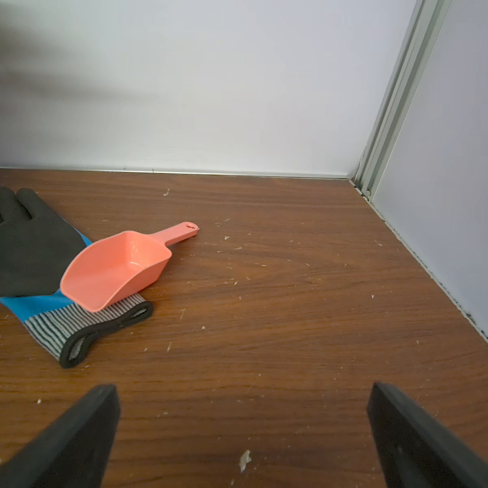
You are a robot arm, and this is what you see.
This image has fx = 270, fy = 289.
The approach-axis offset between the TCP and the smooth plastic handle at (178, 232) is 22.6 cm.
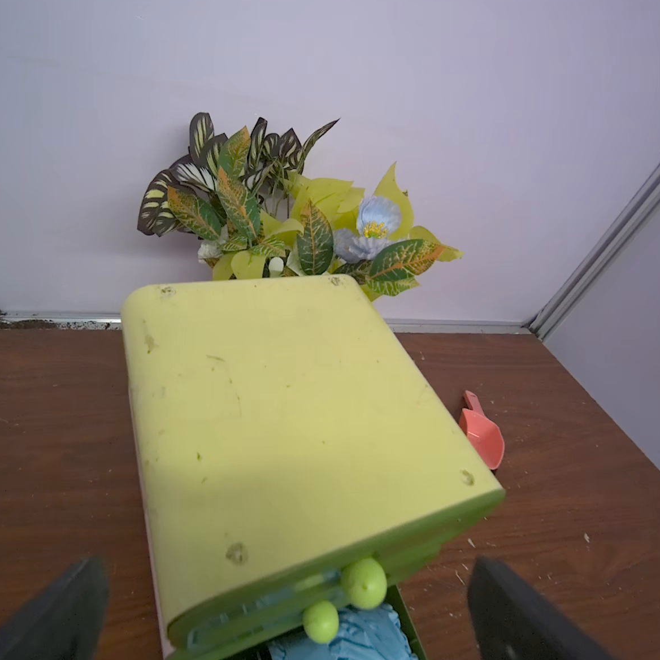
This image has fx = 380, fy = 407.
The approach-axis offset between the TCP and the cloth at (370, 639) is 10.3 cm.
